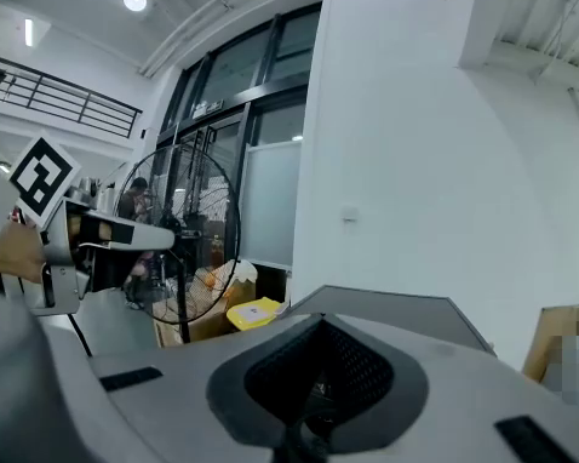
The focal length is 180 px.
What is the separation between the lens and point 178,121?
2.911m

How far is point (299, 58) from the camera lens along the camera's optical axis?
5.989ft

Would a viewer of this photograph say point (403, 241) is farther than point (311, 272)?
No

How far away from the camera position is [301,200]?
4.071 ft

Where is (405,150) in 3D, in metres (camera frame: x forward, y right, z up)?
(0.897, 0.675, 0.489)

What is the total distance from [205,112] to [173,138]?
3.074 ft

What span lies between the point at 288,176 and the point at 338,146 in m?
0.680

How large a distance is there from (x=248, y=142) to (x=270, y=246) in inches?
48.16

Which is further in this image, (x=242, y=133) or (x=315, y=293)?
(x=242, y=133)

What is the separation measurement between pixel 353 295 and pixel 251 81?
9.075ft

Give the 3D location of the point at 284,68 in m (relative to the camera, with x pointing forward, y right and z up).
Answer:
(1.943, -0.161, 2.124)

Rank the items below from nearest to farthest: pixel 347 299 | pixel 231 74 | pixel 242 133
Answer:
pixel 347 299 → pixel 242 133 → pixel 231 74

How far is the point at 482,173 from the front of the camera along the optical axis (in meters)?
0.657

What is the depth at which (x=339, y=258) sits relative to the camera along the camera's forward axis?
1.112 metres

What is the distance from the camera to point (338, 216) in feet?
3.666

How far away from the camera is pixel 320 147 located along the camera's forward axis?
1185 millimetres

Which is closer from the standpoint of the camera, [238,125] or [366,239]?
[366,239]

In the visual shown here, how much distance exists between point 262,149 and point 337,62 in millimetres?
1127

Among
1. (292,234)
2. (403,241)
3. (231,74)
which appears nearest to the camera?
(403,241)

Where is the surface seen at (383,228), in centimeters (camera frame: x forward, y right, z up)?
(97.3, 54.3, 1.7)

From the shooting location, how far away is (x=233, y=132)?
7.079 ft

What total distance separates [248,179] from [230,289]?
116.9 centimetres

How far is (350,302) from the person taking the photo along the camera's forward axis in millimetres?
651
